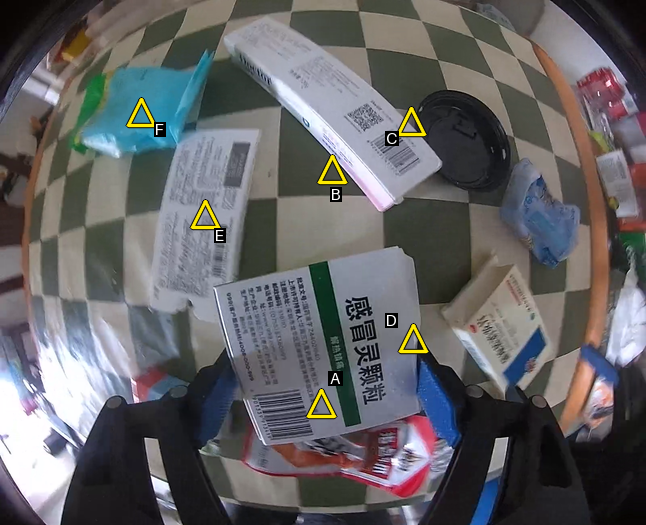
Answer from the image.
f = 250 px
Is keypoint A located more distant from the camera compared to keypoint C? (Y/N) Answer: N
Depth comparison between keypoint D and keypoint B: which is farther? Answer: keypoint B
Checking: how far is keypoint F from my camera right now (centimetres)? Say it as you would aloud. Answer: twelve centimetres
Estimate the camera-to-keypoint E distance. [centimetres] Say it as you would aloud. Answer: fifteen centimetres
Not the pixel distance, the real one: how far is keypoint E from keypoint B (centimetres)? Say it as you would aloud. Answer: nine centimetres
